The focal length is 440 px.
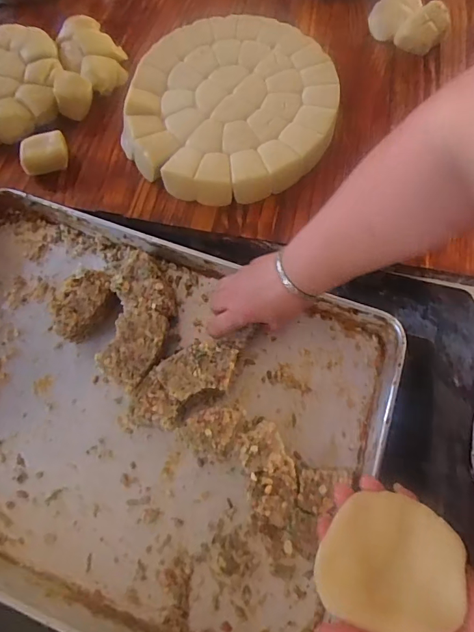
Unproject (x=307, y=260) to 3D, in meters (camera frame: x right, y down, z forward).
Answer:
(0.073, -0.059, 0.436)

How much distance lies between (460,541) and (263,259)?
32.3 centimetres

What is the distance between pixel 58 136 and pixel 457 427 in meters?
0.66

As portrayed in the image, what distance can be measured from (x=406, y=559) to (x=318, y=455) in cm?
19.2

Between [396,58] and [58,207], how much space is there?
57.4 cm

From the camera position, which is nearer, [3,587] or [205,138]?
[3,587]

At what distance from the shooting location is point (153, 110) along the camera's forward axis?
618 mm

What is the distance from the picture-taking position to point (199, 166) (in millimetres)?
567

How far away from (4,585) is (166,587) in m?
0.16

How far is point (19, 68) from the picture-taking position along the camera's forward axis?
0.66m

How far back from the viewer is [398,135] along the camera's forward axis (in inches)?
12.31

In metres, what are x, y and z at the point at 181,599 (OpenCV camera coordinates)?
(-0.055, 0.284, 0.495)

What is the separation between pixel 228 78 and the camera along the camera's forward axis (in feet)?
2.02

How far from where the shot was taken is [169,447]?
0.55 metres

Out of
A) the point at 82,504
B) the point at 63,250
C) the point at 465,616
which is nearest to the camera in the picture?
the point at 465,616

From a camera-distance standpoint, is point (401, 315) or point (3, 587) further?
point (401, 315)

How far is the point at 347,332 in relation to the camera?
0.56 meters

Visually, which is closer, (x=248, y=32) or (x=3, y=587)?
(x=3, y=587)

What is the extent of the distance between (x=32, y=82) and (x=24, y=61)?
4.9 centimetres

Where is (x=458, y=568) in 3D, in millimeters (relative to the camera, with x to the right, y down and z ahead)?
(160, 178, 334)

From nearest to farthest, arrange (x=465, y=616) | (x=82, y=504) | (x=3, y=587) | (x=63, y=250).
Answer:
(x=465, y=616)
(x=3, y=587)
(x=82, y=504)
(x=63, y=250)

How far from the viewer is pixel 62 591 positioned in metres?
0.51

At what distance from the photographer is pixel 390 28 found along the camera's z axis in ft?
2.16
